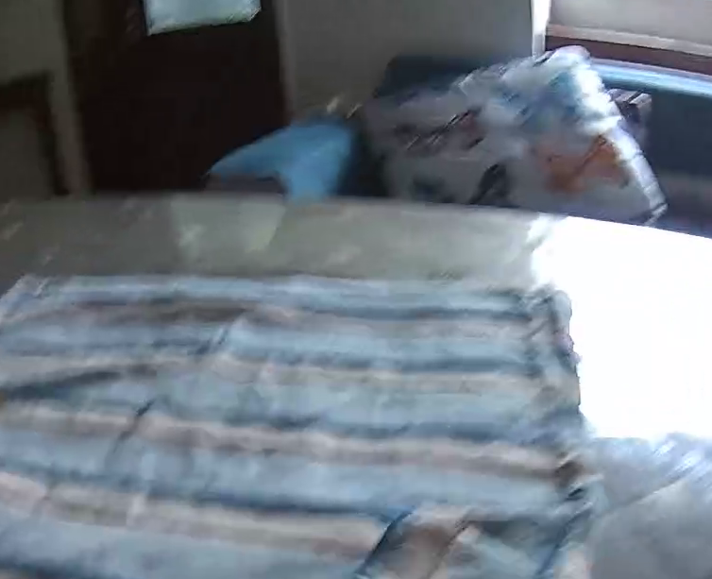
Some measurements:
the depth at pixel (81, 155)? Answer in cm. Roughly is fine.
249 cm from the camera.
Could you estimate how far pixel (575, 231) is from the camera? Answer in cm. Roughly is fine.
Pixel (575, 231) sits about 60 cm away.
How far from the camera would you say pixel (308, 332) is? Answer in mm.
I'd estimate 428 mm.
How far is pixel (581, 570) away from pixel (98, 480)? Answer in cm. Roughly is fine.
Just about 22 cm.
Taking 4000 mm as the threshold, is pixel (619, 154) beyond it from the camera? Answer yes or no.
no
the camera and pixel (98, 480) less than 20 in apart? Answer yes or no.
yes
